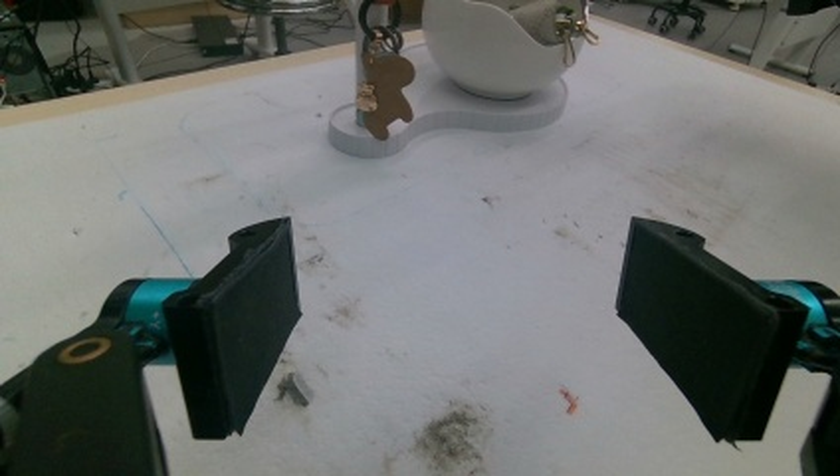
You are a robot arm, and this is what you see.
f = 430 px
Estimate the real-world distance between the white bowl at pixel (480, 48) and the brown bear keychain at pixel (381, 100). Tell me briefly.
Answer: About 98 mm apart.
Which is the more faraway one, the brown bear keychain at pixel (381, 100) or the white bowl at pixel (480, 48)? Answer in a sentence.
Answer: I'd go with the white bowl.
